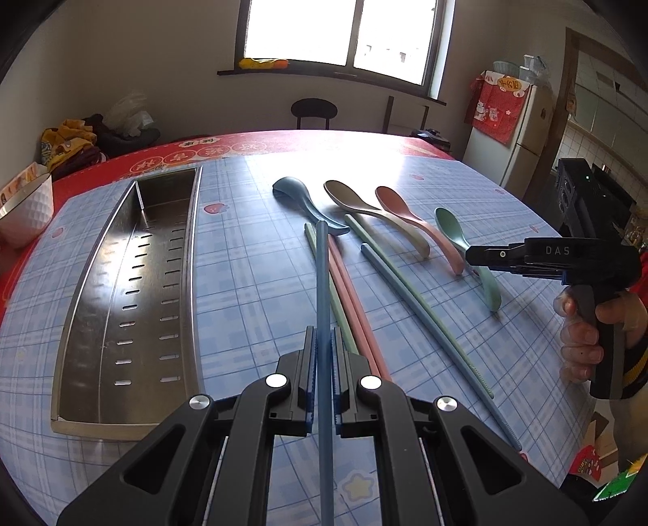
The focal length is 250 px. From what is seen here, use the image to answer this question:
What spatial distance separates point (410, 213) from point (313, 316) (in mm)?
183

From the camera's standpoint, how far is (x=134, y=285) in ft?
0.546

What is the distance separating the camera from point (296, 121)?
3.877ft

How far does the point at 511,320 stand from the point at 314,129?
1.347 metres

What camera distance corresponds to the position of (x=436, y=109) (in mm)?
1426

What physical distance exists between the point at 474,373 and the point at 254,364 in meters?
0.149

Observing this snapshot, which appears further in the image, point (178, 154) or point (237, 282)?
point (178, 154)

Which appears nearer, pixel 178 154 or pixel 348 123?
pixel 178 154

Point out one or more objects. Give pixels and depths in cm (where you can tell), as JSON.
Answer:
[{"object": "chair", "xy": [314, 109], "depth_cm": 111.3}, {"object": "white bowl", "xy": [24, 211]}, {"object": "green chopstick", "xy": [376, 248], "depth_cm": 22.9}, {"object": "blue chopstick", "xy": [322, 275], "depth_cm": 14.7}, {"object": "perforated steel tray", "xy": [73, 316]}, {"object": "fridge", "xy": [523, 138]}]

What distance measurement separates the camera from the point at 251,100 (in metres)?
1.021

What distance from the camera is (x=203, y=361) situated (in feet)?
0.442

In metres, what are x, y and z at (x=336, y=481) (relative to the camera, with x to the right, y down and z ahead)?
(0.008, 0.109, 0.094)

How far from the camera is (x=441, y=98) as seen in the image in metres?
1.377

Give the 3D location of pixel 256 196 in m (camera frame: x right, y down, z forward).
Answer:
(-0.080, -0.089, 0.291)

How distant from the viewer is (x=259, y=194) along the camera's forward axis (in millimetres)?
295

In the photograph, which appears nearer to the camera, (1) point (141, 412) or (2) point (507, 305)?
(1) point (141, 412)

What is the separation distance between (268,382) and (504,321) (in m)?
0.219

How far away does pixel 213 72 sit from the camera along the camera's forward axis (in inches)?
32.97
